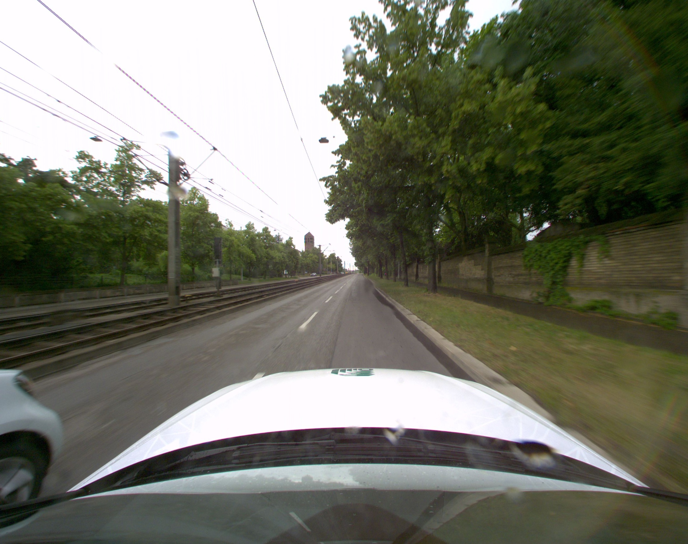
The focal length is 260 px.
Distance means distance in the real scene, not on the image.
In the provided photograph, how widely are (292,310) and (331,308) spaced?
5.23ft

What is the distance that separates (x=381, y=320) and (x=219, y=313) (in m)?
5.42

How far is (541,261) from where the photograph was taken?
9864 mm

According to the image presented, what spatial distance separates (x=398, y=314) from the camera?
9.08 m

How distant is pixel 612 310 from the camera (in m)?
7.03

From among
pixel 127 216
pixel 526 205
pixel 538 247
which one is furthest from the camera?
pixel 127 216

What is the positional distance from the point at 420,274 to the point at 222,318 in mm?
25835

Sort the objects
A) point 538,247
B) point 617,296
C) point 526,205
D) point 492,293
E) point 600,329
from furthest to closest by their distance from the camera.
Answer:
1. point 492,293
2. point 526,205
3. point 538,247
4. point 617,296
5. point 600,329

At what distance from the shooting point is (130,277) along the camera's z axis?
3044 centimetres

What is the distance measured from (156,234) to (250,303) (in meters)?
16.4

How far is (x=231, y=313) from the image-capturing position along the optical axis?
368 inches

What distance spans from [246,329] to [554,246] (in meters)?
10.5

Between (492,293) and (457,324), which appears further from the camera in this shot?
(492,293)

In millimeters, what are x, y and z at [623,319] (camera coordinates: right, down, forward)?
(6991, 1229, 6558)

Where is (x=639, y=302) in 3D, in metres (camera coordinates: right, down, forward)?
(7.43, 0.81, 6.58)

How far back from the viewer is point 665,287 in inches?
239

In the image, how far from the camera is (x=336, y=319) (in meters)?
8.16

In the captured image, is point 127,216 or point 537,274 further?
point 127,216

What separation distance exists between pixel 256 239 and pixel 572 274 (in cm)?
4550

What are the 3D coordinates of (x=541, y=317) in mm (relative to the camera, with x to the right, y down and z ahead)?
(5180, 1247, 6904)

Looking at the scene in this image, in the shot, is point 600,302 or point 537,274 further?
point 537,274

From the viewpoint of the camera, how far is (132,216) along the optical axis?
2064 centimetres

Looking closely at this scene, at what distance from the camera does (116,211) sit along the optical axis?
21783 mm
